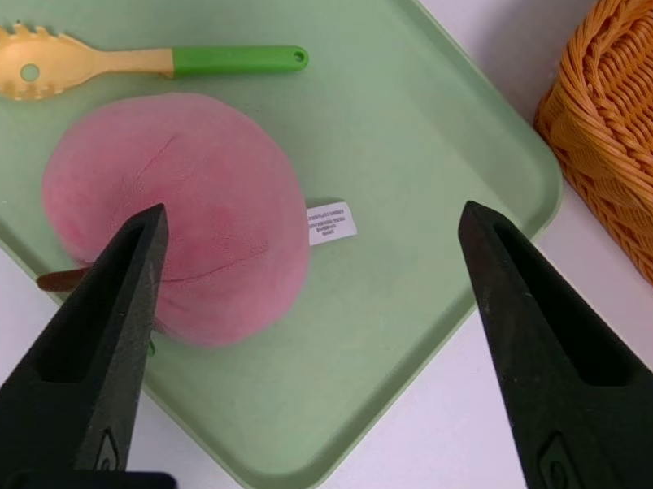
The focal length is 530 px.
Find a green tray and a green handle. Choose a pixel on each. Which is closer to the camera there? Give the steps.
Green tray: at (404, 139), depth ≈ 31.6 cm
Green handle: at (194, 59), depth ≈ 28.4 cm
Depths: 28.4 < 31.6
Closer to the camera: green handle
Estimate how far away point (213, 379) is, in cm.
28.4
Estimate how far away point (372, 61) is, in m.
0.317
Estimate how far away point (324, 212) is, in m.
0.303
